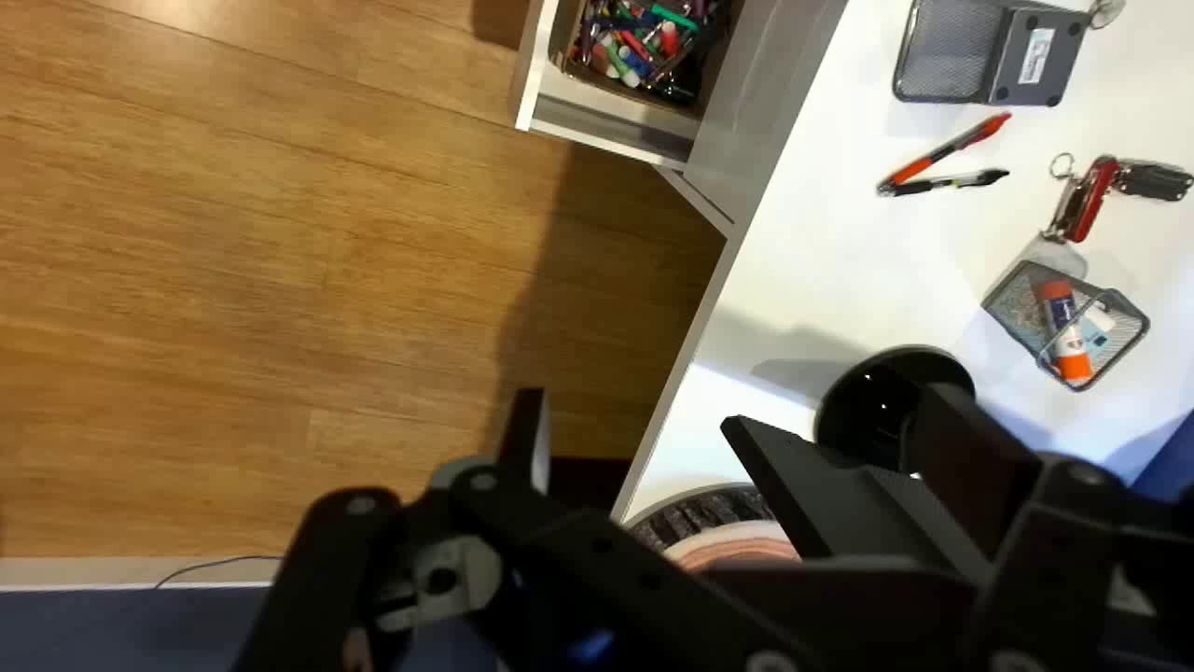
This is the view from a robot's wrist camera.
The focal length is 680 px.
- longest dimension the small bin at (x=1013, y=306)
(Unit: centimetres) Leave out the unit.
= 13.9
